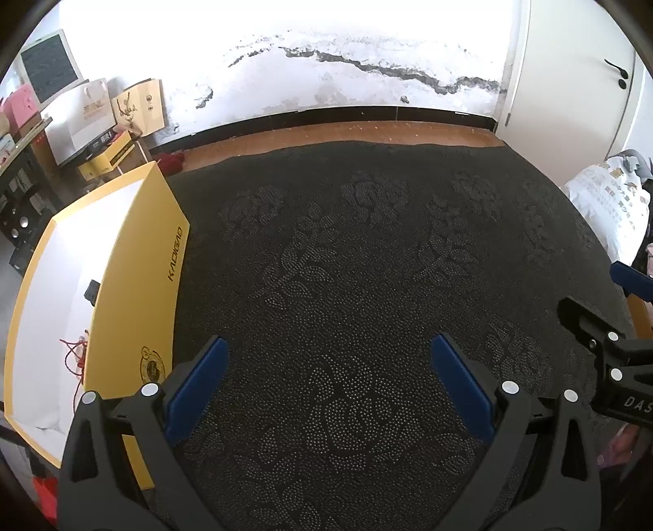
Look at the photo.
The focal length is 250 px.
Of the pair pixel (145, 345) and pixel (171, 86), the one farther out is pixel (171, 86).
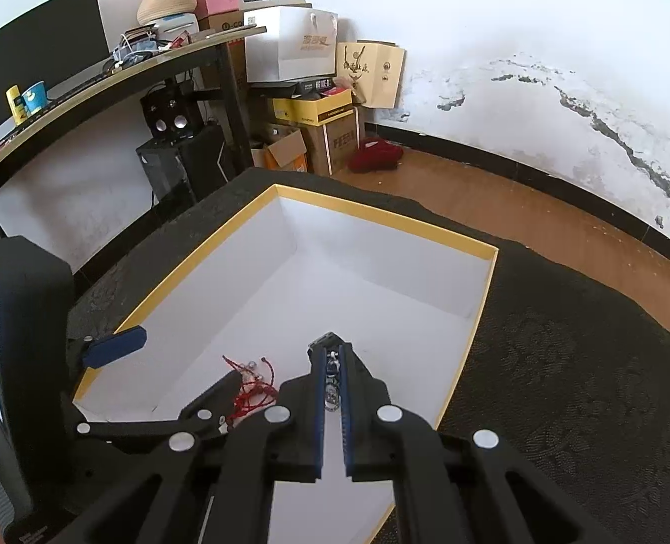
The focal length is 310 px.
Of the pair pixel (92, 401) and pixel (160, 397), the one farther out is pixel (160, 397).
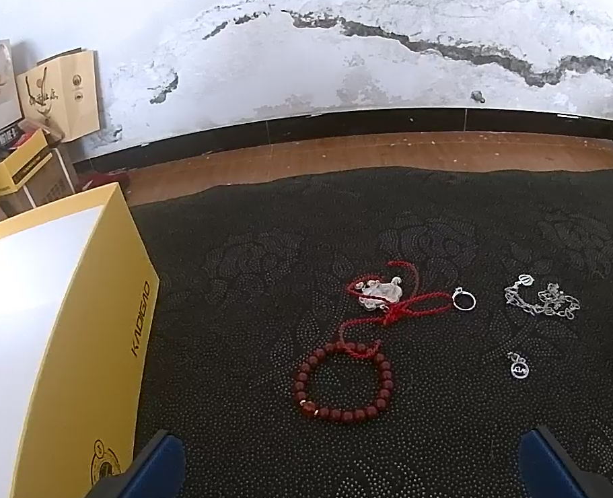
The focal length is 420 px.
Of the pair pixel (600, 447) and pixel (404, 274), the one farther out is pixel (404, 274).
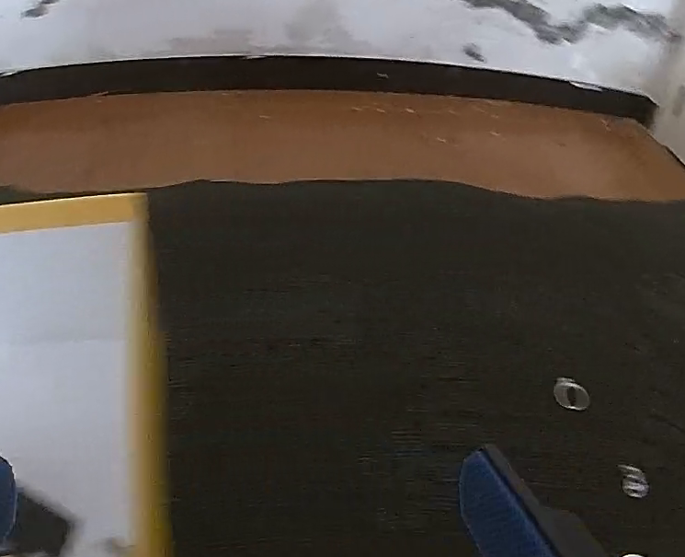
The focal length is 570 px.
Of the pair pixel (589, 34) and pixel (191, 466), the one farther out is pixel (589, 34).
